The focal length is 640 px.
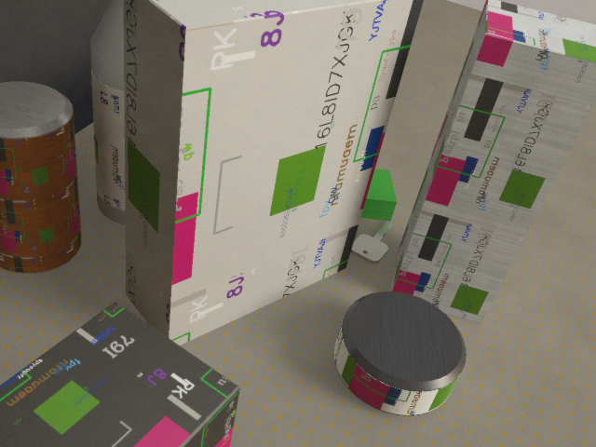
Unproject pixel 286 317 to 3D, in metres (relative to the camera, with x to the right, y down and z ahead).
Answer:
(-0.008, 0.068, 0.469)

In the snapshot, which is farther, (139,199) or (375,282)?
(375,282)

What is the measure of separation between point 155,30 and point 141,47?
0.067 feet

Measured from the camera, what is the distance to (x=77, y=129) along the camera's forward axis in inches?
37.70

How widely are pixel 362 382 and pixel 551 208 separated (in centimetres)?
33.1

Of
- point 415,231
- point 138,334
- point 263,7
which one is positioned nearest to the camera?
point 138,334

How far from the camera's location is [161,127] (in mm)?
335

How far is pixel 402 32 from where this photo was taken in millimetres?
386

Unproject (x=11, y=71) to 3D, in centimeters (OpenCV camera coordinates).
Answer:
(-34.9, -18.6, 78.5)

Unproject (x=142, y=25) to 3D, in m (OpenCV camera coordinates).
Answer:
(-0.077, -0.098, 0.318)

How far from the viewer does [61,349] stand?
8.88 inches

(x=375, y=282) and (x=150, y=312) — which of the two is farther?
(x=375, y=282)

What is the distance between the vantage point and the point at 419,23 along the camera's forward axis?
0.966 m

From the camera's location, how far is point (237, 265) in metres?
0.421

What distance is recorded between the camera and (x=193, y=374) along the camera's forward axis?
0.226 meters

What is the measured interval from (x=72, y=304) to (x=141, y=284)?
5.6 cm

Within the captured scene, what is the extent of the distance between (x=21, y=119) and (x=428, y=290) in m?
0.306

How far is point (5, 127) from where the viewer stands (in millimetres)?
385

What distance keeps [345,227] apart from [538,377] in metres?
0.176

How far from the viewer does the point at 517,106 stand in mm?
386

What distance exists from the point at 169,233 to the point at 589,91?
255mm

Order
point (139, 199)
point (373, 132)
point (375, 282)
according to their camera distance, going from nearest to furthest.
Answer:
point (139, 199), point (373, 132), point (375, 282)
